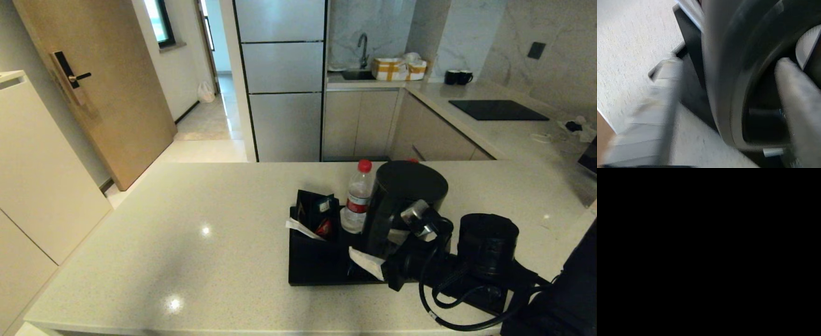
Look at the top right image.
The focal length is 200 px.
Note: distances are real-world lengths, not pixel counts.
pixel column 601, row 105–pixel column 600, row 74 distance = 6.0cm
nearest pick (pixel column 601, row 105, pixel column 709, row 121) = pixel column 709, row 121
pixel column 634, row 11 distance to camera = 39.6cm
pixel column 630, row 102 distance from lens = 29.6cm
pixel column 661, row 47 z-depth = 33.6cm
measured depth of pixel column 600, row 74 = 33.2cm
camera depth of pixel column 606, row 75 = 32.8cm
